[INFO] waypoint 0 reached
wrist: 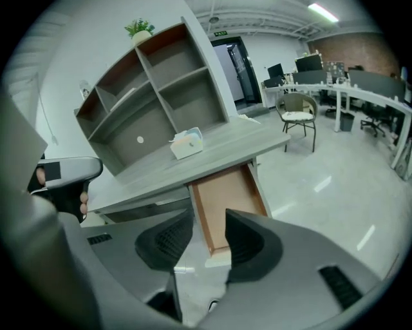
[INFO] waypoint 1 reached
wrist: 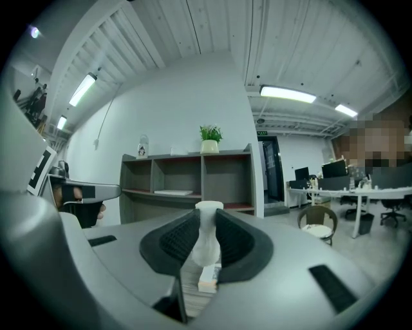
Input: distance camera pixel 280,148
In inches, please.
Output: about 109.8 inches
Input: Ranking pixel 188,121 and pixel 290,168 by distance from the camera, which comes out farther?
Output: pixel 290,168
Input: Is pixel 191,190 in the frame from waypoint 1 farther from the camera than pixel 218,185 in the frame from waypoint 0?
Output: yes
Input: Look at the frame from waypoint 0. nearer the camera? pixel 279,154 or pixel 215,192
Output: pixel 215,192
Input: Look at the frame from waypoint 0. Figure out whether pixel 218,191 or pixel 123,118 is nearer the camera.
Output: pixel 218,191
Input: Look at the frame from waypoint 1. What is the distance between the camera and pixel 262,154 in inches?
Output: about 139.7 inches
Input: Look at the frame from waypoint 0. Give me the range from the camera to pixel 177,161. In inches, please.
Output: about 11.4 inches
